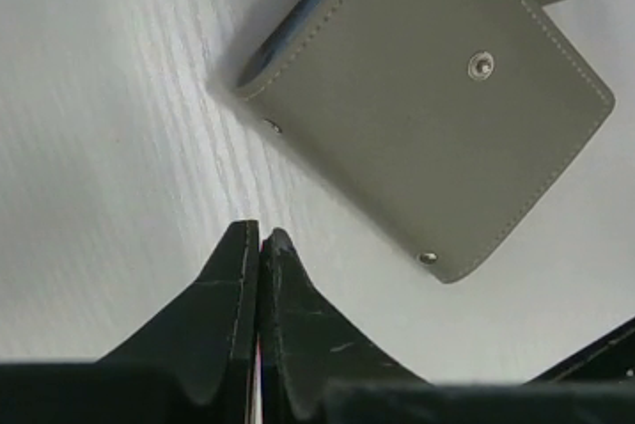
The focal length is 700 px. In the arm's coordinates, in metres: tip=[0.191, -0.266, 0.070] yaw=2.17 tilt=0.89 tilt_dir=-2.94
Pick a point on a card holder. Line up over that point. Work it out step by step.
Card holder: at (417, 77)
Where the gripper would land: (171, 210)
Gap right in the picture ≈ 0.067 m
Gap up in the picture ≈ 0.039 m
Picture right, in the arm's axes = (cos(yaw), sin(yaw)) = (cos(2.17), sin(2.17)) = (-0.564, 0.826)
Picture up, in the arm's axes = (-sin(yaw), cos(yaw)) = (-0.826, -0.564)
Move = gap right * picture right + gap up * picture up = 0.067 * (-0.564, 0.826) + 0.039 * (-0.826, -0.564) = (-0.070, 0.033) m
New position = tip + move = (0.191, -0.266) + (-0.070, 0.033) = (0.121, -0.233) m
Distance to move = sqrt((-0.070)^2 + 0.033^2) = 0.077 m
Lined up to begin with (within 0.02 m)? 0.077 >= 0.02, so no
